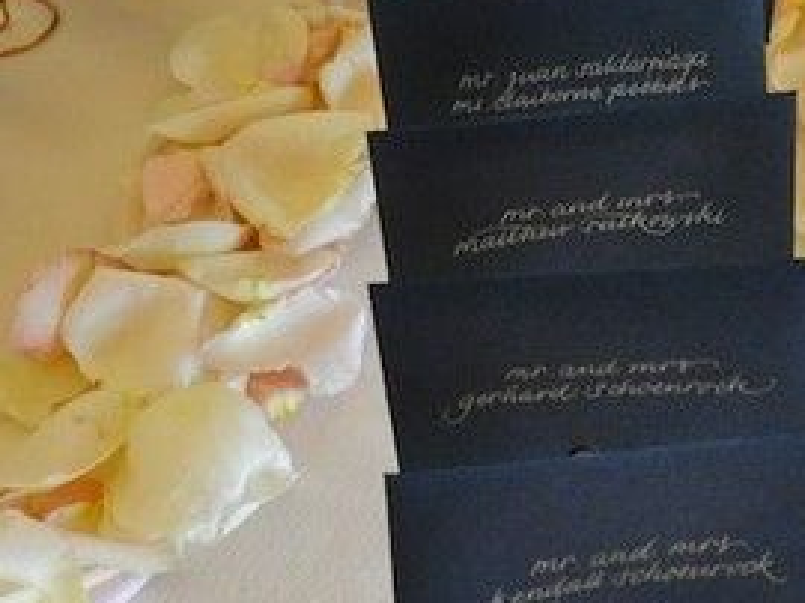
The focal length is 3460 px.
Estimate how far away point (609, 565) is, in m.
0.770
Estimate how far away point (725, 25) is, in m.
0.869
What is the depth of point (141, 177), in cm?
94.4
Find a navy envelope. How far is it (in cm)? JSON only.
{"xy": [627, 553], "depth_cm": 76.9}
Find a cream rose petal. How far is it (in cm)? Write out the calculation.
Position in the image: (195, 467)
Edges: (108, 523), (266, 419)
Apparent span = √((266 - 108)² + (523 - 419)²) = 189 px
True span ≈ 4.6 cm
Depth = focal length · true span / apparent span = 3460 · 4.6 / 189 = 84.2 cm
